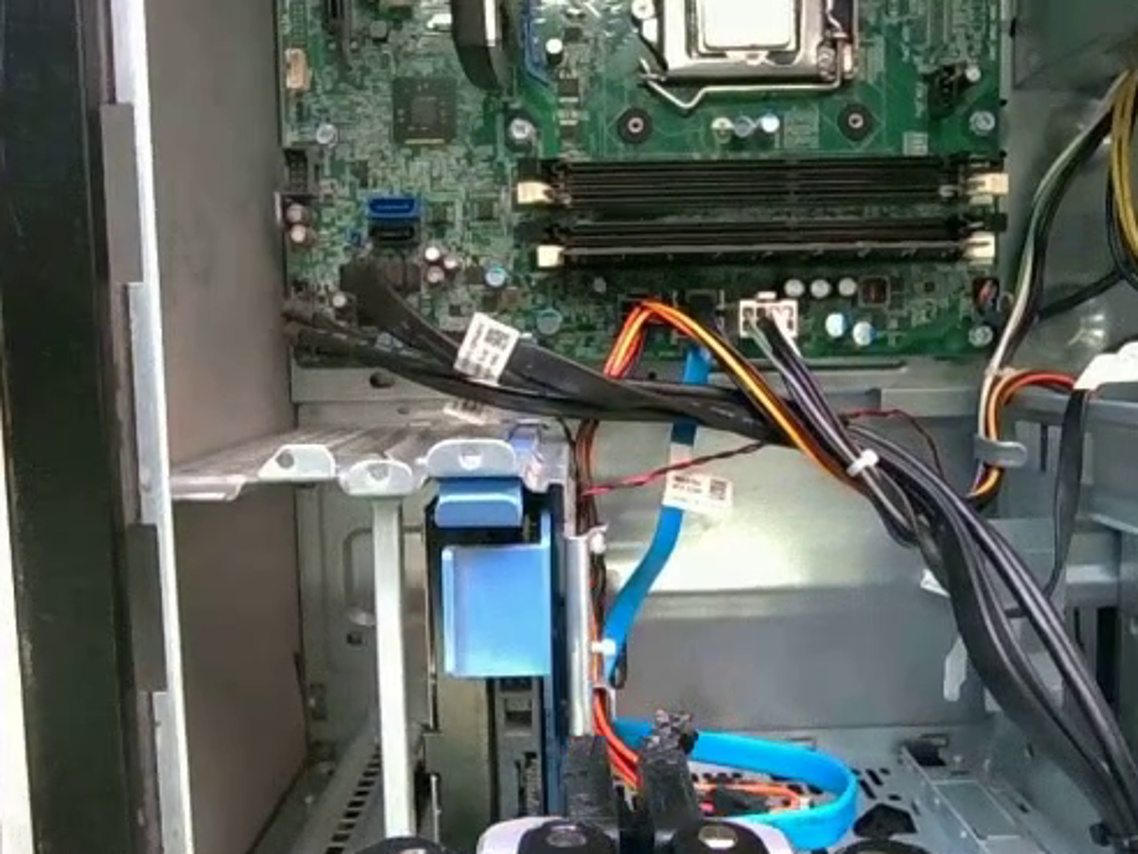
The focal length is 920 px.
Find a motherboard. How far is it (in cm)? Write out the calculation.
Location: (593, 79)
Opposite edges: (281, 104), (1000, 104)
Apparent span = 1000 − 281 = 719 px
Actual span ≈ 24.3 cm
Depth = focal length × actual span / apparent span = 920 × 24.3 / 719 = 31.1 cm
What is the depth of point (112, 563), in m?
0.163
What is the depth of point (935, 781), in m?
0.320
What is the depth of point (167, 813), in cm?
17.3
